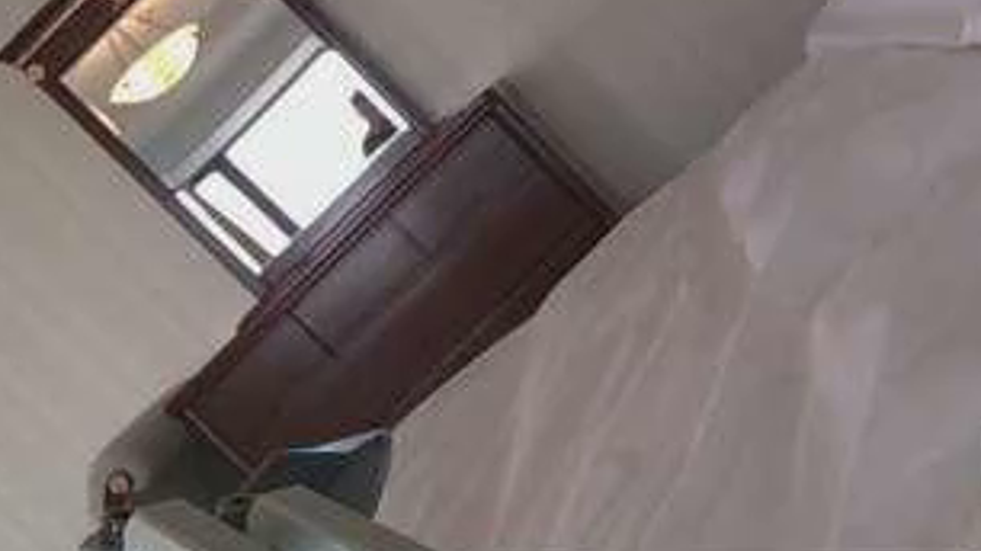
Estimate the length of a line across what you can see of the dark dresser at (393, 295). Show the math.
Physical span ≈ 114.7 cm
Opposite edges: (219, 446), (559, 153)
Apparent span = √((559 - 219)² + (446 - 153)²) = 449 px
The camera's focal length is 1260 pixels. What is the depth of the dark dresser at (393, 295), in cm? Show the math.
Distance from the camera = focal length × physical span / apparent span = 1260 × 114.7 / 449 = 321.9 cm
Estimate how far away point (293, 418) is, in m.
3.194
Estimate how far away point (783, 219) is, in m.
0.950
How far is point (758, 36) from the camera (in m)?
3.616
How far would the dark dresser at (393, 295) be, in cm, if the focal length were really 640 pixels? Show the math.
Distance from the camera = focal length × physical span / apparent span = 640 × 114.7 / 449 = 163.5 cm
